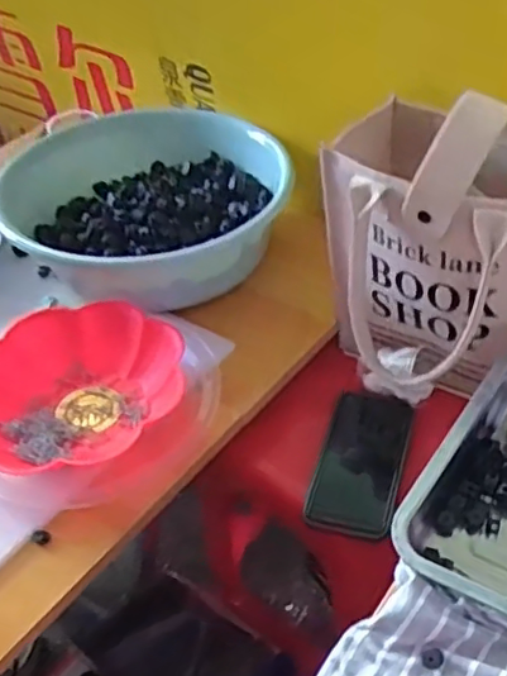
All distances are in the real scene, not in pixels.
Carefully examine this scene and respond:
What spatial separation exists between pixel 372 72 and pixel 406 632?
62.6 centimetres

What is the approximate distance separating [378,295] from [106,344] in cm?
26.5

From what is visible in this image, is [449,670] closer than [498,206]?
Yes

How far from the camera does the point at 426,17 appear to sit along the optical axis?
812 mm

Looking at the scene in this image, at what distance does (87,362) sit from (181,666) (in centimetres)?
35.7

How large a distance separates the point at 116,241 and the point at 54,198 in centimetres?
14.6

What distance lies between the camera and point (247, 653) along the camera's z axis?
0.779 meters

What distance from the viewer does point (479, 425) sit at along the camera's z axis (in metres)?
0.550

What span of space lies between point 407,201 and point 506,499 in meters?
0.250

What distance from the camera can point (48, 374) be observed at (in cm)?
71.6

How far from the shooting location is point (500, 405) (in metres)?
0.575

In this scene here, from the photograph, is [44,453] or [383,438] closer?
[44,453]

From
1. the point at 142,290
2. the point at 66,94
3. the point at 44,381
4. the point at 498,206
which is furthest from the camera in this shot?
the point at 66,94

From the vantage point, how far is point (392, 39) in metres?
0.832

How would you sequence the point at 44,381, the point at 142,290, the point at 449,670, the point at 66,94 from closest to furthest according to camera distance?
the point at 449,670, the point at 44,381, the point at 142,290, the point at 66,94

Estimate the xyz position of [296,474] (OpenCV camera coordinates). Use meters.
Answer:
(0.046, 0.146, 0.754)

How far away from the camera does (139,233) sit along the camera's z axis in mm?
782

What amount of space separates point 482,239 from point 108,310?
0.354 metres

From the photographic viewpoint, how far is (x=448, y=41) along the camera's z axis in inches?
31.15

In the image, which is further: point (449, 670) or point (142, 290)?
point (142, 290)

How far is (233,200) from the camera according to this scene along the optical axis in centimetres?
81.1

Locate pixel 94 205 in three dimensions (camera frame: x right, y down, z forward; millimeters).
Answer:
(-162, -130, 847)

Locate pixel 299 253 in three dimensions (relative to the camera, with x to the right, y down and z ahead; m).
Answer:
(0.055, -0.087, 0.827)
